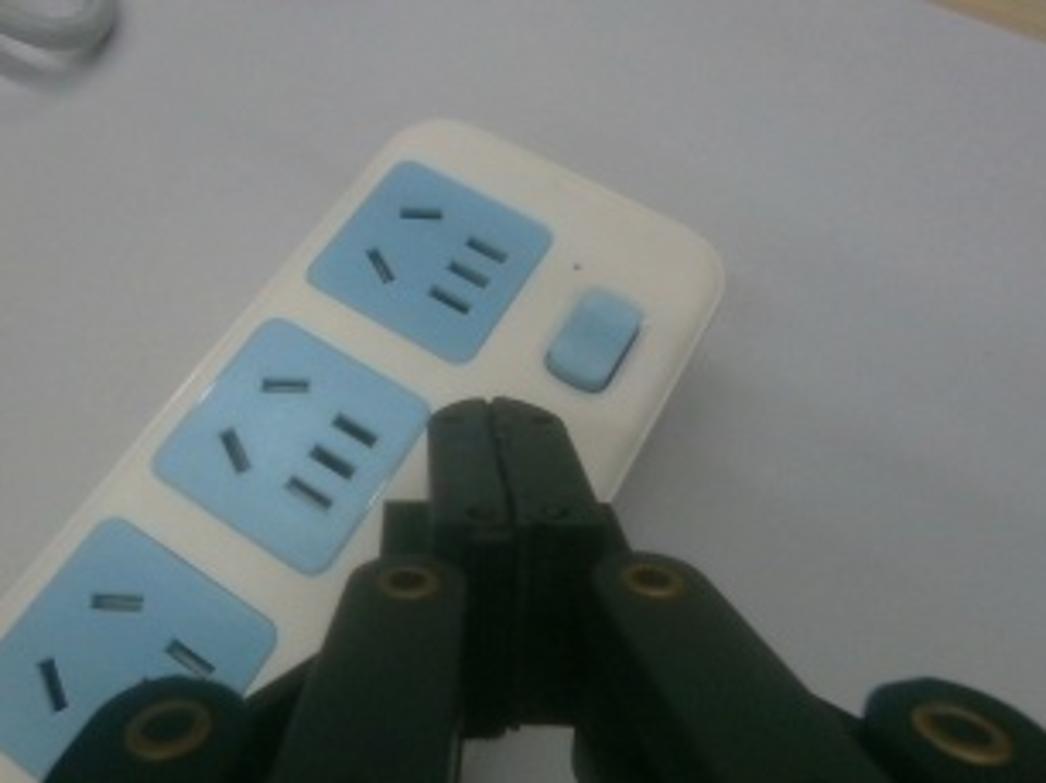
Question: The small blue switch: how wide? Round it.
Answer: 1 centimetre.

